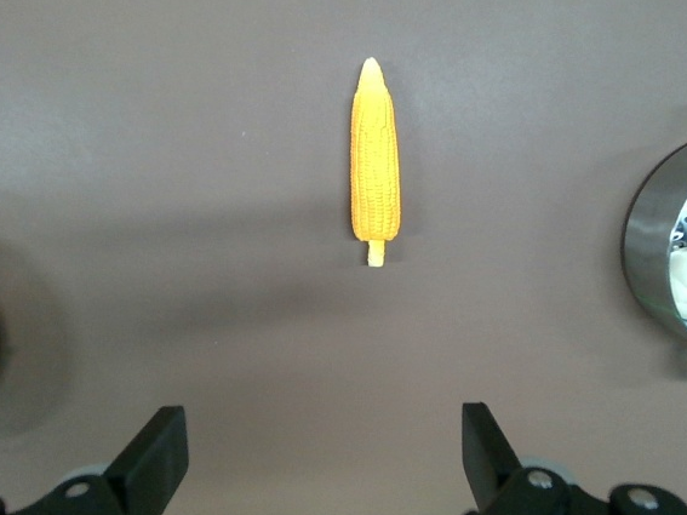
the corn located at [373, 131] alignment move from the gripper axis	Right by 1.2 inches, then up by 5.1 inches.
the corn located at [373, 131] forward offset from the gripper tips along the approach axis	12.2 inches.
